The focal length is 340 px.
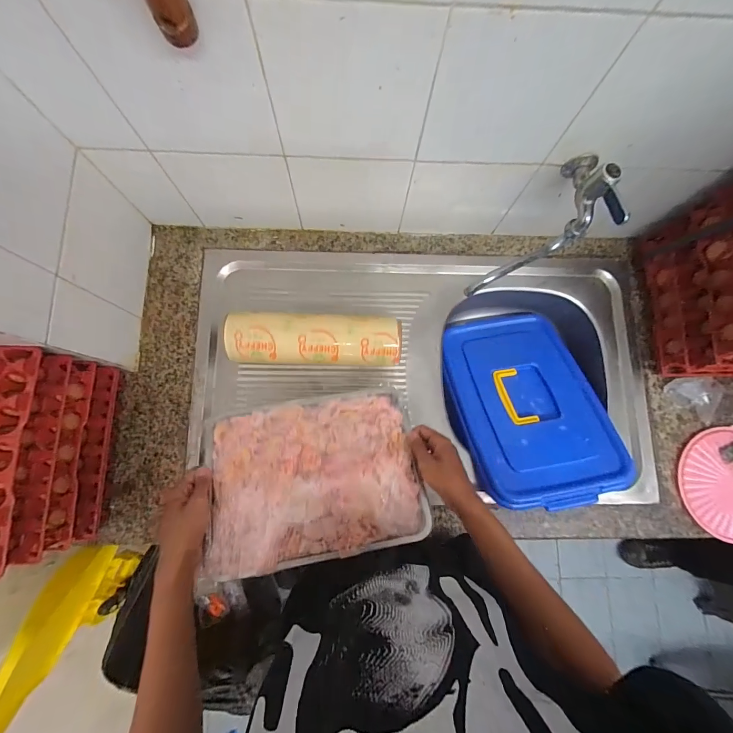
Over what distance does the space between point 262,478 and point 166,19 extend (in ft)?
1.693

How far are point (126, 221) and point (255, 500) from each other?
1.782 feet

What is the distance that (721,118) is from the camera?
0.495 metres

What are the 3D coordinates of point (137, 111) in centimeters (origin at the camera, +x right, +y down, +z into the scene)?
(-29.5, -32.9, 44.3)

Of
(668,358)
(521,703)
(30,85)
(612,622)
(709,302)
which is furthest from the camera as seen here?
(612,622)

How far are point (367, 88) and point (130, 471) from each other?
0.712 meters

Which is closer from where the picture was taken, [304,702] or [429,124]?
[304,702]

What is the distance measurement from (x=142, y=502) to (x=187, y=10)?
689 mm

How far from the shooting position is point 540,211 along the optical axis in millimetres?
645

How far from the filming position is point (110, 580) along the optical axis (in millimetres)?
751

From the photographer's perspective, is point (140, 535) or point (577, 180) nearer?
point (577, 180)

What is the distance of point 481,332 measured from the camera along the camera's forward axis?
0.781 m

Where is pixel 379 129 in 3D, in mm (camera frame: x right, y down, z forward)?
(18, -333, 481)

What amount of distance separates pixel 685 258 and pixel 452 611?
71.0cm

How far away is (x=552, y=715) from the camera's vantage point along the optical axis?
0.254 m

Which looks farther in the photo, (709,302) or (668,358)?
(668,358)

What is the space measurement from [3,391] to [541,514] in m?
0.860

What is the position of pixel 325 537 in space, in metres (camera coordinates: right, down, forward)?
(-0.057, 0.238, 0.476)

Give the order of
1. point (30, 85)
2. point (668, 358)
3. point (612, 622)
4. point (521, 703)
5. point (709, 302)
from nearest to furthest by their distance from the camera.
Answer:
point (521, 703), point (30, 85), point (709, 302), point (668, 358), point (612, 622)

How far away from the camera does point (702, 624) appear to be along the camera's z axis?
132.6cm

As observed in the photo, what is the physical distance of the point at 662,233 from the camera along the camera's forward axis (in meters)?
0.650

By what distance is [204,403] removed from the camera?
648 millimetres

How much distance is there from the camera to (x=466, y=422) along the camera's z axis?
0.685 meters
